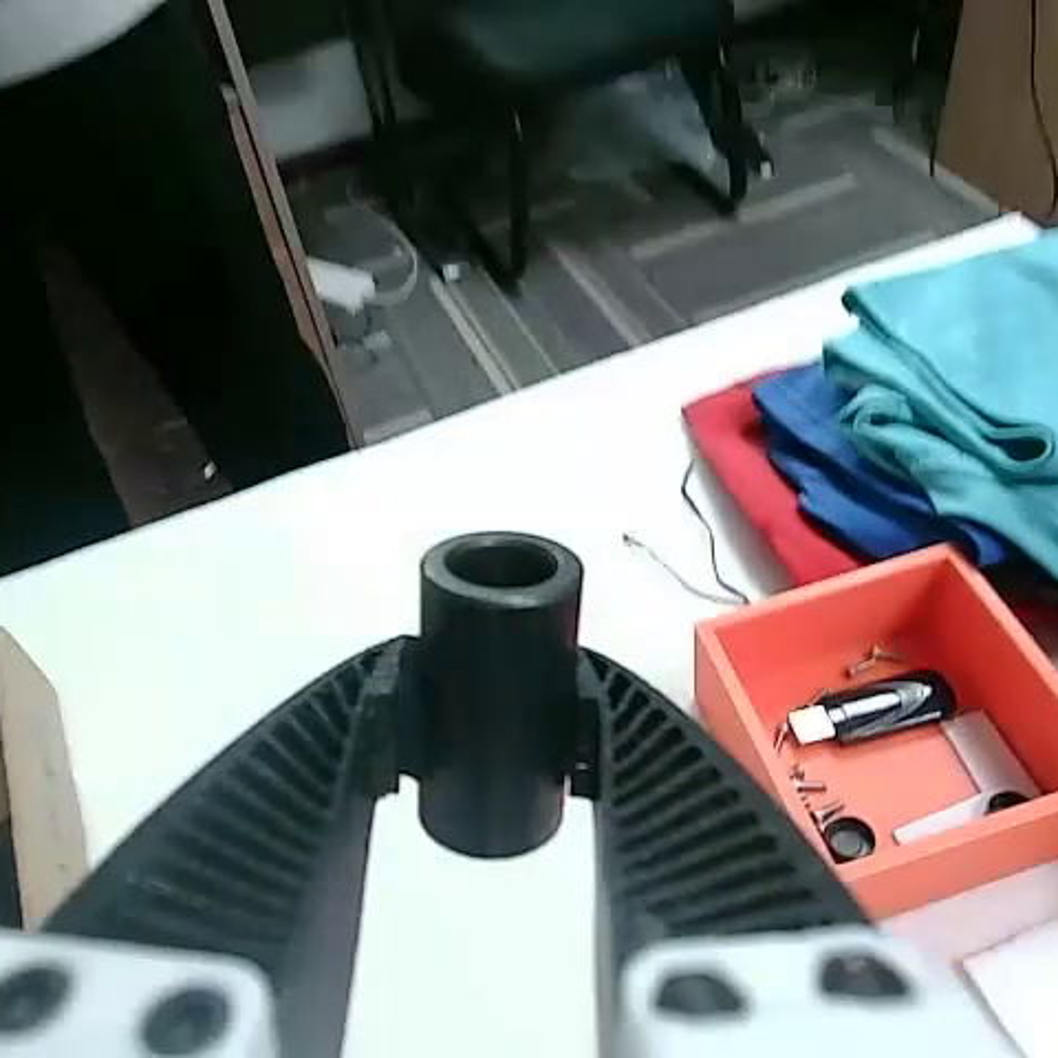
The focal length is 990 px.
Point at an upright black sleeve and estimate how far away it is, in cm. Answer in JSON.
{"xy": [499, 660], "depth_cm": 12.0}
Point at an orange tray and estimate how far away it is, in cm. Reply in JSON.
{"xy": [770, 660], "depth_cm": 37.8}
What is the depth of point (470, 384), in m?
1.742
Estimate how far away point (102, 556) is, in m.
0.489
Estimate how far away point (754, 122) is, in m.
2.260
